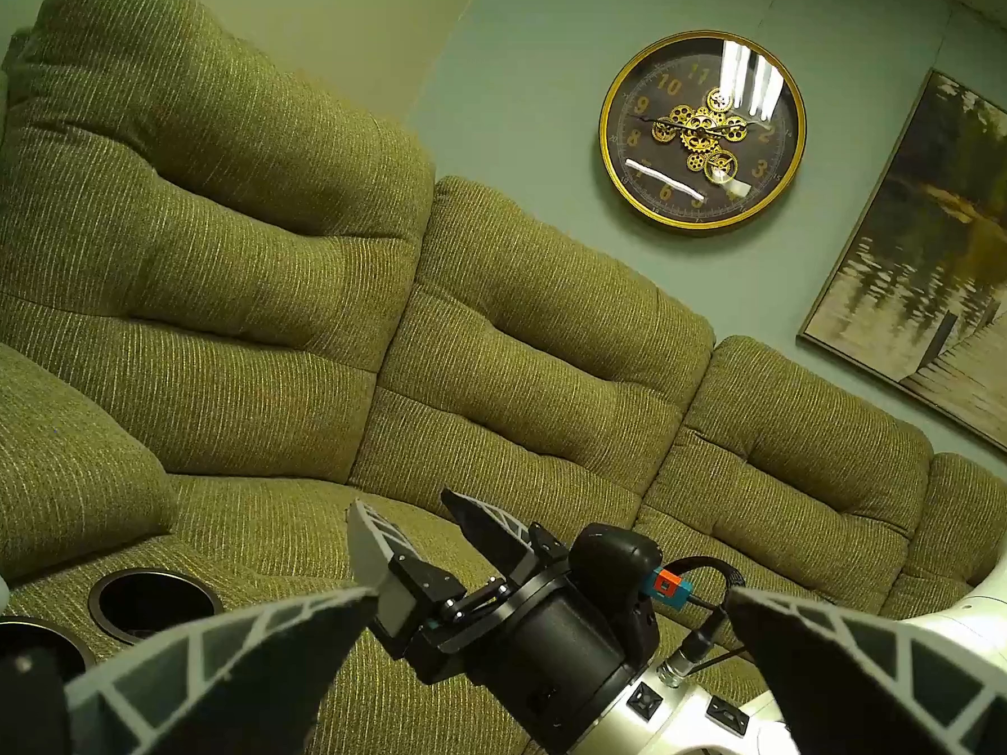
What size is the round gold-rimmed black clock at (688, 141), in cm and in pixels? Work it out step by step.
Actual span ~ 59.7 cm
Endpoints: (624, 198), (779, 62)
Span in the image = sqrt((779 - 624)**2 + (198 - 62)**2) = 206 px
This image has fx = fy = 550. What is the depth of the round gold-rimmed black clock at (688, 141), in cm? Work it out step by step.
Depth = focal length * actual span / span in the image = 550 * 59.7 / 206 = 159.4 cm
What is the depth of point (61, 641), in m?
0.333
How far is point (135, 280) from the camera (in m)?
0.658
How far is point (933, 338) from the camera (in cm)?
147.0
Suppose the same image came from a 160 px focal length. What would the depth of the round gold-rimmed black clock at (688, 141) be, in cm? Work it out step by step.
Depth = focal length * actual span / span in the image = 160 * 59.7 / 206 = 46.4 cm
